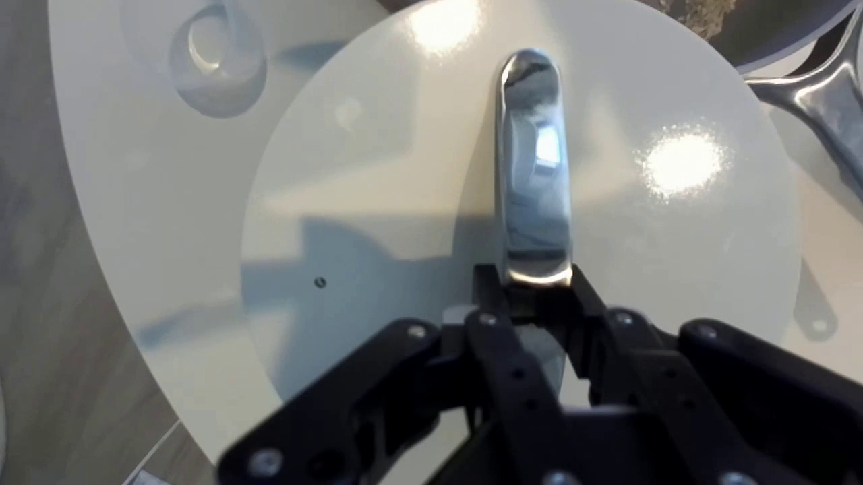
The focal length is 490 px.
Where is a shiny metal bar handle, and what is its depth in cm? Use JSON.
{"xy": [534, 203], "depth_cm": 15.6}
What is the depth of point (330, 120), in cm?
17.2
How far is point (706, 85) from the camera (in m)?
0.172
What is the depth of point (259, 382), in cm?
41.2
